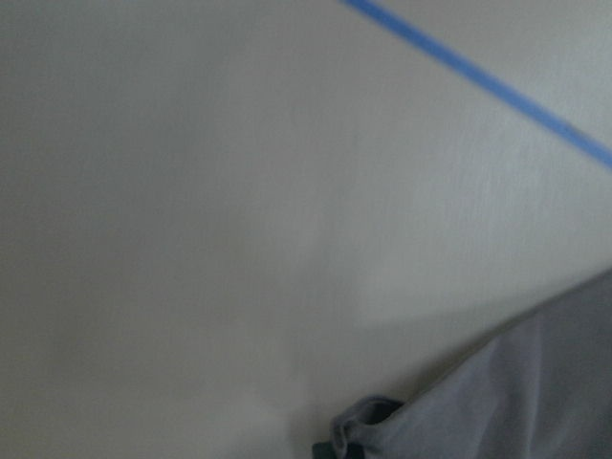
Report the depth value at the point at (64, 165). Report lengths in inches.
7.9 inches
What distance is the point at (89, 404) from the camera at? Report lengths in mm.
190 millimeters
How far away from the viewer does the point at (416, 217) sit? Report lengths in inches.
8.6 inches
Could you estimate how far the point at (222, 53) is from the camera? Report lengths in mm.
214 millimeters
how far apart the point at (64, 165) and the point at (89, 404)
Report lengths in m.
0.105 meters
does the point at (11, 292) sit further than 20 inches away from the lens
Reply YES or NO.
NO
